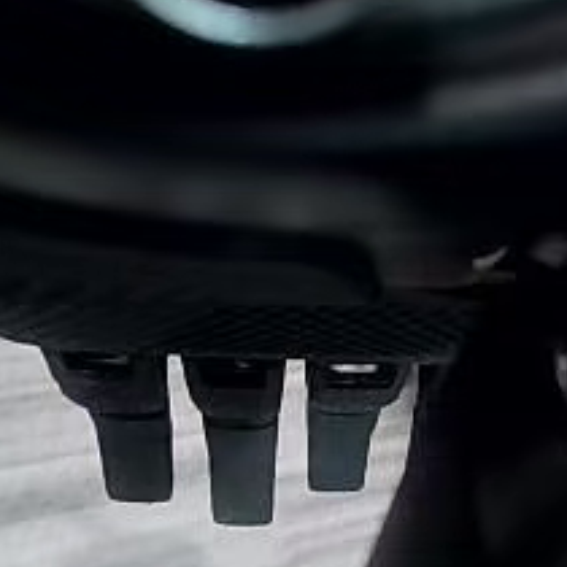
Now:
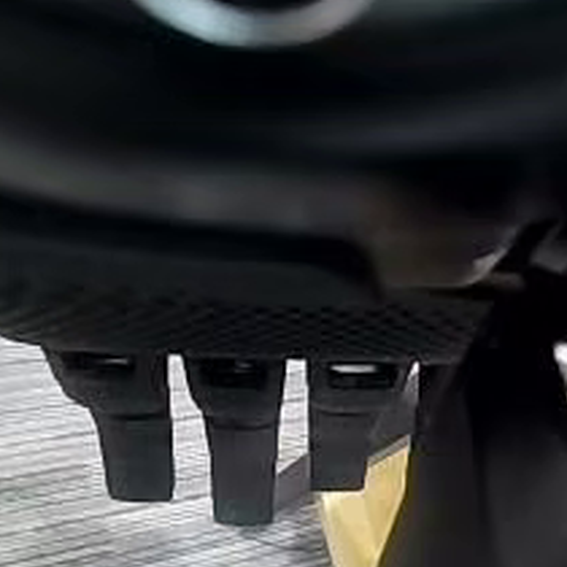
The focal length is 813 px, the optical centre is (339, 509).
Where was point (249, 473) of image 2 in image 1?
on the gripper
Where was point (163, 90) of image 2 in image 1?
on the gripper
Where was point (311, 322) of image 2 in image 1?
on the gripper
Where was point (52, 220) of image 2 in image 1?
on the gripper
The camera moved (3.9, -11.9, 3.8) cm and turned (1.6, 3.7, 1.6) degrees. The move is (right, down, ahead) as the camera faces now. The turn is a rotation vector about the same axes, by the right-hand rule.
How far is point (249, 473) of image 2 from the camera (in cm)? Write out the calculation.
Same point in image 1: it moves with the camera, so can't triangulate
Depth ≈ 17.4 cm
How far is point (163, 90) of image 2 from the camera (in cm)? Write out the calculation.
Same point in image 1: it moves with the camera, so can't triangulate
Depth ≈ 4.9 cm
